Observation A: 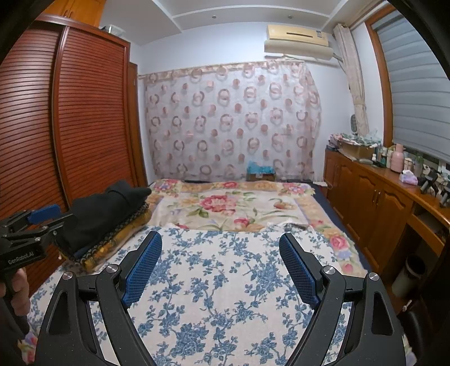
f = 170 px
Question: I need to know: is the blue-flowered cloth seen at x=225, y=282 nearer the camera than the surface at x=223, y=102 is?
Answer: yes

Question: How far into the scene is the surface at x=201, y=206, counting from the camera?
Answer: The estimated depth of the surface at x=201, y=206 from the camera is 3.8 ft.

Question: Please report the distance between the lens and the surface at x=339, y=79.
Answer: The photo places the surface at x=339, y=79 at a depth of 5.0 ft.

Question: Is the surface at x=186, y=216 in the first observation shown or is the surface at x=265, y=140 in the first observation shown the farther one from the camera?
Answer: When the surface at x=186, y=216 in the first observation shown and the surface at x=265, y=140 in the first observation shown are compared by camera distance, the farther is the surface at x=265, y=140 in the first observation shown.

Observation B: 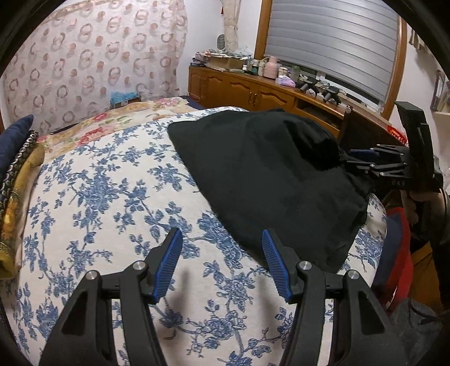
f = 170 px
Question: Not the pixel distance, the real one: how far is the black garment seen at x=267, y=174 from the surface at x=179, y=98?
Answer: The segment joining the black garment seen at x=267, y=174 and the surface at x=179, y=98 has a length of 4.5 ft.

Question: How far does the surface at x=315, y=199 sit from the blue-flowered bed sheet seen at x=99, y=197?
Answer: The segment joining the blue-flowered bed sheet seen at x=99, y=197 and the surface at x=315, y=199 has a length of 0.9 ft.

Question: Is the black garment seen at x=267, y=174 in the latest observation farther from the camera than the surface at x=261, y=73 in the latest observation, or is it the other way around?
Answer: Of the black garment seen at x=267, y=174 in the latest observation and the surface at x=261, y=73 in the latest observation, the more distant from the viewpoint is the surface at x=261, y=73 in the latest observation.

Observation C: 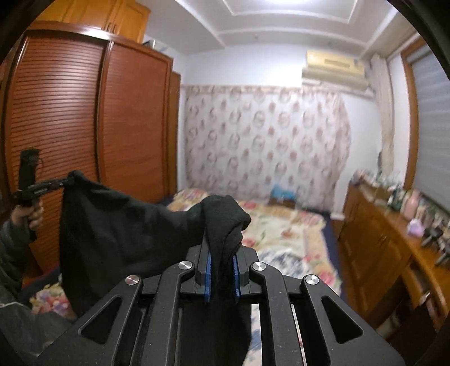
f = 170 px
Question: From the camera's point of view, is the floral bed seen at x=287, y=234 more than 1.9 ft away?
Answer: yes

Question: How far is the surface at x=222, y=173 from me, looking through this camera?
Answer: The surface at x=222, y=173 lies at roughly 7.8 ft from the camera.

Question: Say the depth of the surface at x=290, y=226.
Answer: The camera sees the surface at x=290, y=226 at a depth of 4.1 ft.

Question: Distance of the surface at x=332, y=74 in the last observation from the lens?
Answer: The range from the camera to the surface at x=332, y=74 in the last observation is 4.5 ft.

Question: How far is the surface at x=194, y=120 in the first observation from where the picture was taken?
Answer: The surface at x=194, y=120 in the first observation lies at roughly 6.6 ft from the camera.

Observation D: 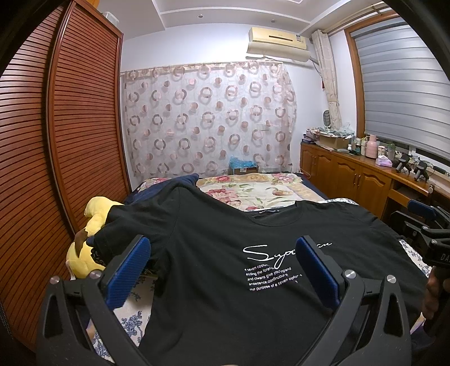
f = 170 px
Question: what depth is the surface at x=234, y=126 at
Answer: The camera is separated from the surface at x=234, y=126 by 6.7 ft.

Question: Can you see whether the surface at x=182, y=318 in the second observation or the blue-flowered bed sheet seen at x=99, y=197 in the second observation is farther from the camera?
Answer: Between the surface at x=182, y=318 in the second observation and the blue-flowered bed sheet seen at x=99, y=197 in the second observation, the greater distance from the camera belongs to the blue-flowered bed sheet seen at x=99, y=197 in the second observation.

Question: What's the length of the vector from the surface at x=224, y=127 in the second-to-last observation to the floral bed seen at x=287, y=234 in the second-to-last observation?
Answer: The real-world distance between the surface at x=224, y=127 in the second-to-last observation and the floral bed seen at x=287, y=234 in the second-to-last observation is approximately 5.2 ft.

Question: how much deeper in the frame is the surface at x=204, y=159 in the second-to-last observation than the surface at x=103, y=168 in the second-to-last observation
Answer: The offset in depth of the surface at x=204, y=159 in the second-to-last observation relative to the surface at x=103, y=168 in the second-to-last observation is 4.8 ft.

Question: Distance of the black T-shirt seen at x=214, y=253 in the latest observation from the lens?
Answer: Seen from the camera, the black T-shirt seen at x=214, y=253 in the latest observation lies at a depth of 0.9 ft.

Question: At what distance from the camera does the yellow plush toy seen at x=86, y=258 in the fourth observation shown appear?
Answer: The distance between the lens and the yellow plush toy seen at x=86, y=258 in the fourth observation shown is 1.2 ft.

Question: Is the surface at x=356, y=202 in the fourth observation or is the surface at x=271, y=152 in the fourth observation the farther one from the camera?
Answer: Comparing how far the surface at x=356, y=202 in the fourth observation and the surface at x=271, y=152 in the fourth observation are from the camera, the farther is the surface at x=271, y=152 in the fourth observation.

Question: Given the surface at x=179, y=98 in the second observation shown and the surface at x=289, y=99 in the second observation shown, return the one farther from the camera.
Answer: Of the pair the surface at x=179, y=98 in the second observation shown and the surface at x=289, y=99 in the second observation shown, the one farther out is the surface at x=179, y=98 in the second observation shown.

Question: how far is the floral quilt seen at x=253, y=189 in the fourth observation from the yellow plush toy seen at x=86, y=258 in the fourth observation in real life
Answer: distance from the yellow plush toy seen at x=86, y=258 in the fourth observation to the floral quilt seen at x=253, y=189 in the fourth observation is roughly 3.8 ft

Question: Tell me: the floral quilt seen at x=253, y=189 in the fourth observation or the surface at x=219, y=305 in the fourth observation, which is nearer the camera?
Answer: Of the floral quilt seen at x=253, y=189 in the fourth observation and the surface at x=219, y=305 in the fourth observation, the shallower in depth is the surface at x=219, y=305 in the fourth observation.

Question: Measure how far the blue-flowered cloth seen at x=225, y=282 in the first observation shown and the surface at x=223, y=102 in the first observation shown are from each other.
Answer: Taking depth into account, the blue-flowered cloth seen at x=225, y=282 in the first observation shown and the surface at x=223, y=102 in the first observation shown are 6.5 ft apart.

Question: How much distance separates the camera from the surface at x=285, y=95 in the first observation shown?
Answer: In camera coordinates, the surface at x=285, y=95 in the first observation shown has a depth of 5.7 ft.

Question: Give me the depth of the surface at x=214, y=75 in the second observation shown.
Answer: The camera sees the surface at x=214, y=75 in the second observation shown at a depth of 5.0 ft.

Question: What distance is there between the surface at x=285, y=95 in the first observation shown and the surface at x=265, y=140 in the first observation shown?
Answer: distance from the surface at x=285, y=95 in the first observation shown to the surface at x=265, y=140 in the first observation shown is roughly 2.0 ft

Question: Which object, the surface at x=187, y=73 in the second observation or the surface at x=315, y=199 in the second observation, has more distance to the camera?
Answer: Of the surface at x=187, y=73 in the second observation and the surface at x=315, y=199 in the second observation, the more remote from the camera is the surface at x=187, y=73 in the second observation.

